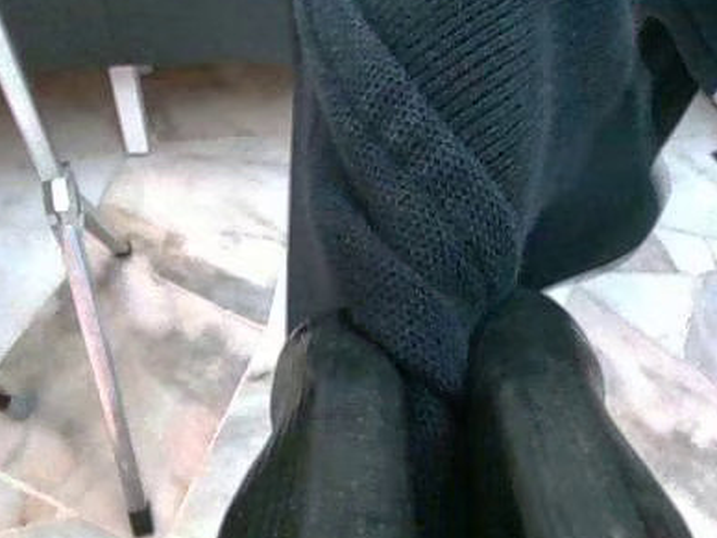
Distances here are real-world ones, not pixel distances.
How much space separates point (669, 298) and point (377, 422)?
1089 millimetres

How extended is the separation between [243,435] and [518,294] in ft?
2.764

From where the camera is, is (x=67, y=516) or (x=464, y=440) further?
(x=67, y=516)

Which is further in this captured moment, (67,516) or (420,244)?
(67,516)

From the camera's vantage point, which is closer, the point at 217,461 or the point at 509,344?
the point at 509,344

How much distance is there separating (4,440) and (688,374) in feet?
2.806

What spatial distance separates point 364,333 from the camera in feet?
0.254

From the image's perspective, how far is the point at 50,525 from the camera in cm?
80.7

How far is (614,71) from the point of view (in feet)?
0.300

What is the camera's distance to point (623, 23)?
8.7 centimetres

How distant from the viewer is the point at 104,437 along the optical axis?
2.891 feet

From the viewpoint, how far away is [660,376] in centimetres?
96.6

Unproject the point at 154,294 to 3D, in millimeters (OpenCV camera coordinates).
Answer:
(-279, 36, 1029)

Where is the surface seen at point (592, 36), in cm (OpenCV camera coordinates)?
(2.7, -2.7, 8.6)

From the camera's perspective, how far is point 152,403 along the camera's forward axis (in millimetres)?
912

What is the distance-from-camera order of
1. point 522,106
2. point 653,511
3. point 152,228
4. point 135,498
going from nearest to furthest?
point 653,511 < point 522,106 < point 135,498 < point 152,228

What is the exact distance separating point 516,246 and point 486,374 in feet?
0.050

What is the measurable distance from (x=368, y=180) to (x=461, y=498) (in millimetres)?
34

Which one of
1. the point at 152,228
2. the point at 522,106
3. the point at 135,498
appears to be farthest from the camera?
the point at 152,228

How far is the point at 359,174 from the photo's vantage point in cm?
7.9

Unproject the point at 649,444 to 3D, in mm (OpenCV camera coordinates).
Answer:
(355, 214, 897)

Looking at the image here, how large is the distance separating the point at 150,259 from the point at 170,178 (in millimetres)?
171

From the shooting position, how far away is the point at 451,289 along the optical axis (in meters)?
0.077
